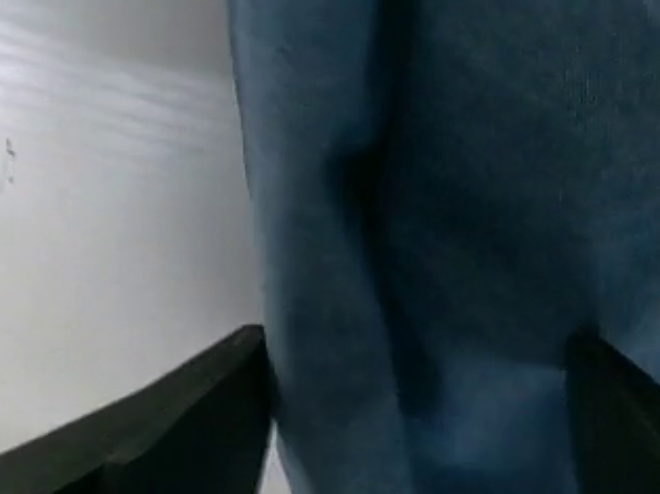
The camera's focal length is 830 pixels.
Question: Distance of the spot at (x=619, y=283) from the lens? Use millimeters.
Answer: Around 135 mm.

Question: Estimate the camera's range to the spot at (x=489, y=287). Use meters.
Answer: The camera is 0.138 m from the spot at (x=489, y=287).

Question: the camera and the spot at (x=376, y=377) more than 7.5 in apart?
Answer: No

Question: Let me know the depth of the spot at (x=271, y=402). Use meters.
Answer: The camera is 0.149 m from the spot at (x=271, y=402).

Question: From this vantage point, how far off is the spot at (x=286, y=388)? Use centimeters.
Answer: Depth: 13.8 cm.

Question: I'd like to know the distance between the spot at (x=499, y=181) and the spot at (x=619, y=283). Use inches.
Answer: 1.1 in or so.

